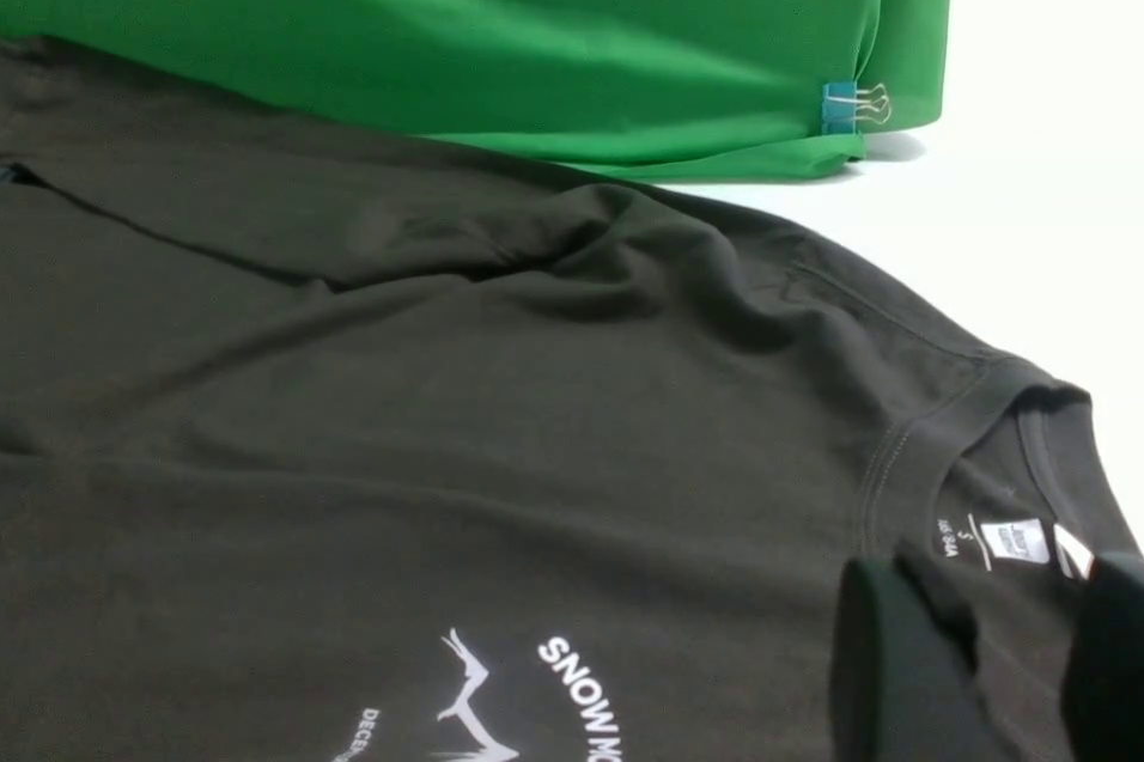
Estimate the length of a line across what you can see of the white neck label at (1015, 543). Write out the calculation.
Actual size ~ 2.0 cm
Edges: (986, 546), (1046, 541)
Size in pixels = sqrt((1046 - 986)**2 + (546 - 541)**2) = 60 px
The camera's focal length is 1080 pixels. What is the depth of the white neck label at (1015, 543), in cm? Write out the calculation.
Distance = focal length * actual size / size in pixels = 1080 * 2.0 / 60 = 36.0 cm
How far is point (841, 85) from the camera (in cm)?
69.7
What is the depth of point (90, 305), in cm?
51.4
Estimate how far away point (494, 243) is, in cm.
54.2
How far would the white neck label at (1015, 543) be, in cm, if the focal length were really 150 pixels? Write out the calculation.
Distance = focal length * actual size / size in pixels = 150 * 2.0 / 60 = 5.0 cm
